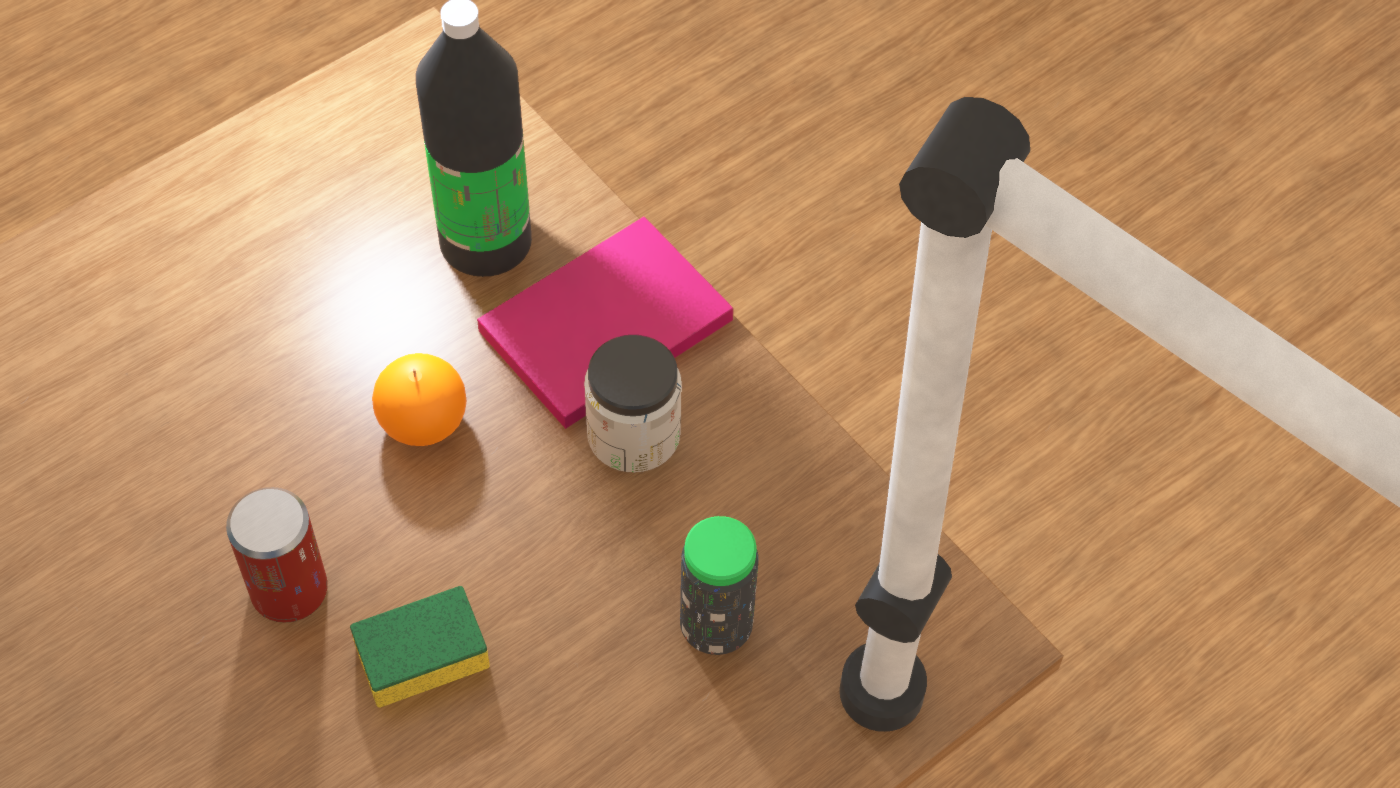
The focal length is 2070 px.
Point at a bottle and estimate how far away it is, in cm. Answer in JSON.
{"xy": [474, 146], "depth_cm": 178.9}
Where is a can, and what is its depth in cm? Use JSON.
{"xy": [277, 554], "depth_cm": 165.3}
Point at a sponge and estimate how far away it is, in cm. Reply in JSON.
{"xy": [420, 646], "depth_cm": 170.1}
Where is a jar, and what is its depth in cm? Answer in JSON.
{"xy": [718, 585], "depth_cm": 163.6}
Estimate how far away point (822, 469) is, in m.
1.84
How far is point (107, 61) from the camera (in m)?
3.01
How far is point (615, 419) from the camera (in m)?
1.76
